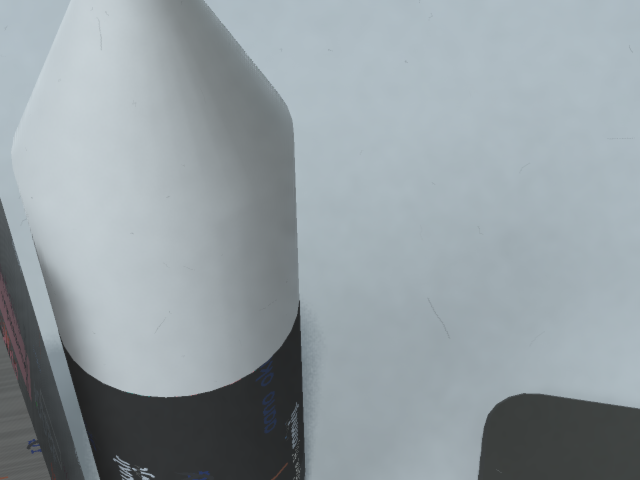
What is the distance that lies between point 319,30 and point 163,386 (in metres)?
0.47

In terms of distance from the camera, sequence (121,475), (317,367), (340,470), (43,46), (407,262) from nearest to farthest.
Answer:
1. (121,475)
2. (340,470)
3. (317,367)
4. (407,262)
5. (43,46)

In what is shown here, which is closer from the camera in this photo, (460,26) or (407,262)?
(407,262)

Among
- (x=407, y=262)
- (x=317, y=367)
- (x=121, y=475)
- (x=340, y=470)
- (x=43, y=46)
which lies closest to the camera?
(x=121, y=475)

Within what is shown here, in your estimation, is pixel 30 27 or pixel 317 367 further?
pixel 30 27

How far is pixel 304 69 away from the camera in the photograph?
749 mm

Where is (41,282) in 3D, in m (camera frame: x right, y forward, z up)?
(-0.156, 0.614, -0.024)

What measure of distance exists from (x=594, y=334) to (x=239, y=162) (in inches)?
12.78

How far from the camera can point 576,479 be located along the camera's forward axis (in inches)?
20.14

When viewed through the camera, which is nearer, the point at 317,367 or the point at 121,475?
the point at 121,475

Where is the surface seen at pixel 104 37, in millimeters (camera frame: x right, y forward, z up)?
(-58, 297, 55)

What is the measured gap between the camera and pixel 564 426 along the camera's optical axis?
0.53 meters

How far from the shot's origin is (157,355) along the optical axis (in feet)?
1.16

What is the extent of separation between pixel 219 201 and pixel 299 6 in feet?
1.68

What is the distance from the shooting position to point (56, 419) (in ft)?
1.45

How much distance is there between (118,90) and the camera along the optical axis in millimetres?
300

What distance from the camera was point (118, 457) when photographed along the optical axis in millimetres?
407

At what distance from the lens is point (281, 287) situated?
1.196 feet

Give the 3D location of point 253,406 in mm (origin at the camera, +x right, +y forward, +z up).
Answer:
(-24, 389, -59)

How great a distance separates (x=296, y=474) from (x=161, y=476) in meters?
0.07

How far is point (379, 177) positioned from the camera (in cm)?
67.3

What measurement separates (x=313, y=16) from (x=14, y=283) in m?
0.46

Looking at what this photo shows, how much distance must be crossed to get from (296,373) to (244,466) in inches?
1.56
